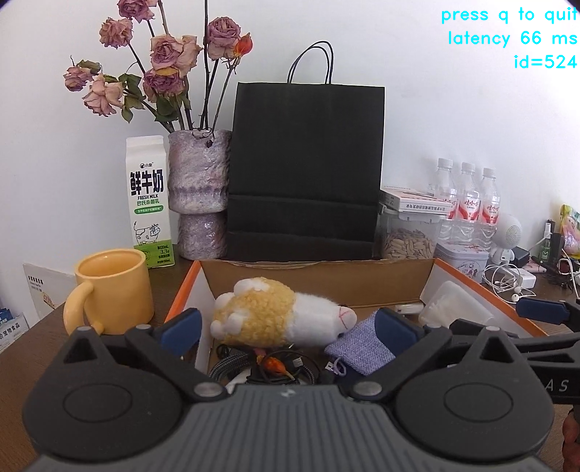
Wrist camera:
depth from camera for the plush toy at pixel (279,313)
20.8cm
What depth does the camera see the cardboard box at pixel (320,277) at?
33.4cm
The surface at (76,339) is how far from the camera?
6.7cm
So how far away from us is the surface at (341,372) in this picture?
19.9cm
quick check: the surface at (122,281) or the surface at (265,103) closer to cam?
The surface at (122,281)
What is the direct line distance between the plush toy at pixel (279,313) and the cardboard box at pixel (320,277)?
13.5cm
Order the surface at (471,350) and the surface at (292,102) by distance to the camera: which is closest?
The surface at (471,350)
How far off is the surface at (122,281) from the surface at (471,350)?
29.9cm
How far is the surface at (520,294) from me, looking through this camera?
36.7cm
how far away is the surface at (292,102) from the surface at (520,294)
54.6cm
